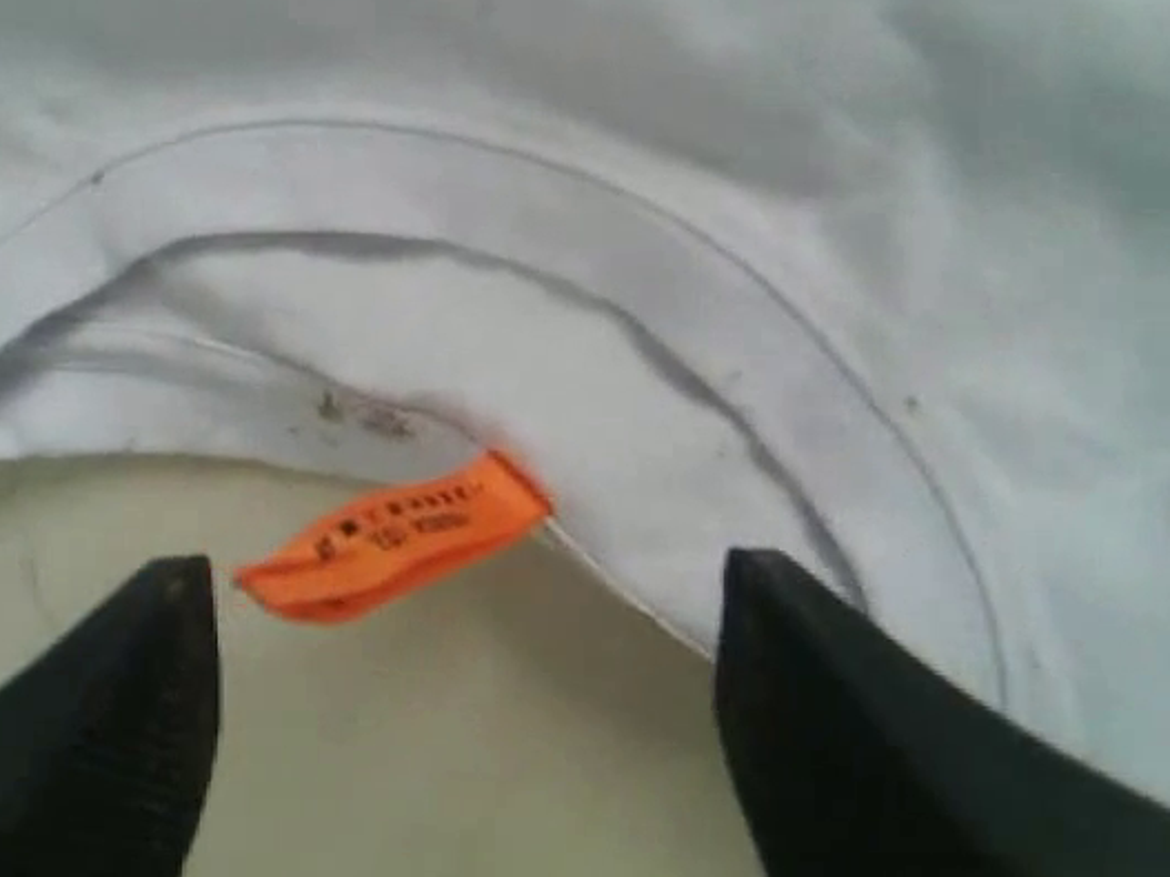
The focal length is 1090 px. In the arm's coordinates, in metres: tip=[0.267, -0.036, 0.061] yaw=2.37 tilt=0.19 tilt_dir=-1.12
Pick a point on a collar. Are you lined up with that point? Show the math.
Collar: pixel (418, 216)
Going straight down, the gripper lands at: (542, 399)
Error right in the image: about -0.023 m
Error up in the image: about 0.031 m
Image right, in the arm's axes = (cos(yaw), sin(yaw)) = (cos(2.37), sin(2.37)) = (-0.717, 0.697)
Image up, in the arm's axes = (-sin(yaw), cos(yaw)) = (-0.697, -0.717)
Move = error right * image right + error up * image up = -0.023 * (-0.717, 0.697) + 0.031 * (-0.697, -0.717) = (-0.005, -0.038) m
Goal = tip + move = (0.267, -0.036) + (-0.005, -0.038) = (0.262, -0.074) m
Length of the move = sqrt((-0.005)^2 + (-0.038)^2) = 0.038 m
Lined up (within 0.02 m)? 0.038 >= 0.02, so no
